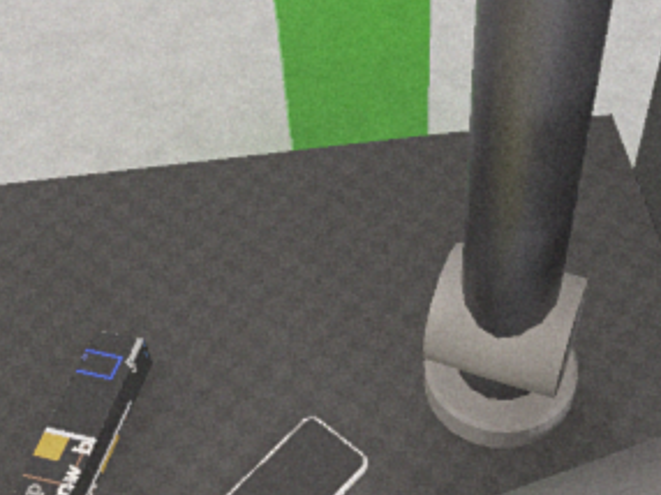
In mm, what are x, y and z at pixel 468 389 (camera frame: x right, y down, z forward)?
(115, 119, 926)

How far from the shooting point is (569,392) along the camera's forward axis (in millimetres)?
920

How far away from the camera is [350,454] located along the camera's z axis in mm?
925

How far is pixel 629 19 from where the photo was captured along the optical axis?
8.564ft

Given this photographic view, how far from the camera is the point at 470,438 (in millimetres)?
926

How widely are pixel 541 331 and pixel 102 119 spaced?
5.935 feet

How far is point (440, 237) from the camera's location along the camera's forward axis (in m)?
1.07

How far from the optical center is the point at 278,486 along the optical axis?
911 millimetres

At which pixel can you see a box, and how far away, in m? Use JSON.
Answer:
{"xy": [65, 468], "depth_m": 0.898}

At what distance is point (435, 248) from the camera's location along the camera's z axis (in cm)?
106.3

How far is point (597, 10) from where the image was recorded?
23.17 inches

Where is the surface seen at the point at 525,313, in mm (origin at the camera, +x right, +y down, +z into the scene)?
(144, 49, 814)
